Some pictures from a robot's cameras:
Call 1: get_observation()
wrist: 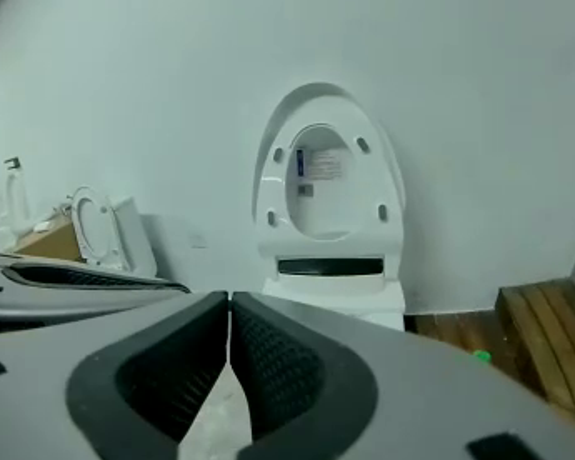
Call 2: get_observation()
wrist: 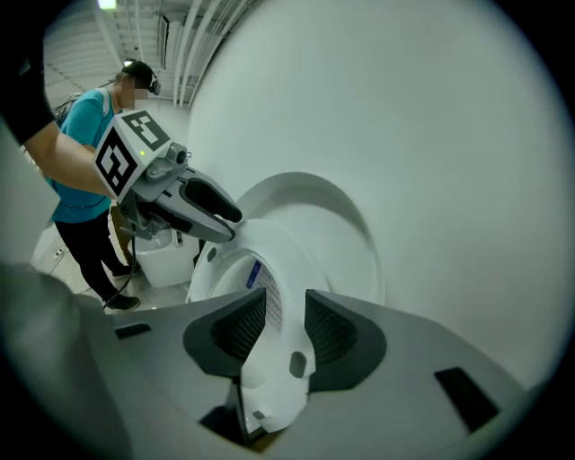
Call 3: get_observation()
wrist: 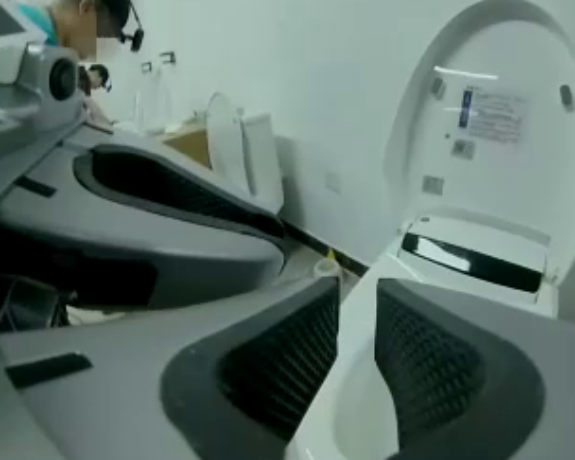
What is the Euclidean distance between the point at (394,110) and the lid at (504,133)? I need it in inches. 13.9
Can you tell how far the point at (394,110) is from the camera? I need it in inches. 28.3
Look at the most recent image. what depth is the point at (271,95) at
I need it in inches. 46.3
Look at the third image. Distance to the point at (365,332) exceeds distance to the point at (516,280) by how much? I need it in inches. 6.2
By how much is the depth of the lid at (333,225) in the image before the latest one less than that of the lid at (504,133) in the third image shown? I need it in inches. 9.5
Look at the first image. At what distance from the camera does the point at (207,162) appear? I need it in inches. 37.0
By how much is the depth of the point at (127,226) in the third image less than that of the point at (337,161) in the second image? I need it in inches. 4.8
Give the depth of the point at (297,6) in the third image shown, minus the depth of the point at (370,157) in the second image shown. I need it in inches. 25.7
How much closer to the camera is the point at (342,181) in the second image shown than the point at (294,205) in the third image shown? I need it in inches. 48.3
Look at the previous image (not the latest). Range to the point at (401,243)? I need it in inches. 5.6
